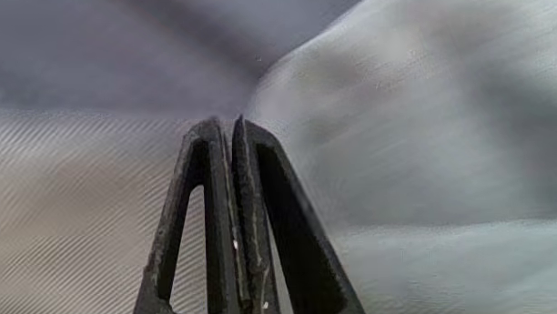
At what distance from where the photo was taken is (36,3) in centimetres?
26.4

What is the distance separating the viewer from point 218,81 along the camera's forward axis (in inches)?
9.85

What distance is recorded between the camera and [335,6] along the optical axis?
255 mm

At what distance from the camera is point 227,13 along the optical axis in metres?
0.26

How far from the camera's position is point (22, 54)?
0.853ft

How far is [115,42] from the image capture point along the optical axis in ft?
0.85

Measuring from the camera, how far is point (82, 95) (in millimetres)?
255

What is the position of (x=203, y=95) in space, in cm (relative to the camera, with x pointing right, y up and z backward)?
(-3.2, 2.6, -25.0)

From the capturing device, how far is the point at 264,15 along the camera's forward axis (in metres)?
0.25

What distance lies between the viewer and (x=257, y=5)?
256 millimetres

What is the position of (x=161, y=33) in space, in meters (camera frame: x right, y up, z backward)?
(-0.052, 0.055, -0.257)

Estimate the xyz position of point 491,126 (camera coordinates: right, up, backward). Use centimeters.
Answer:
(6.9, 1.0, -20.8)
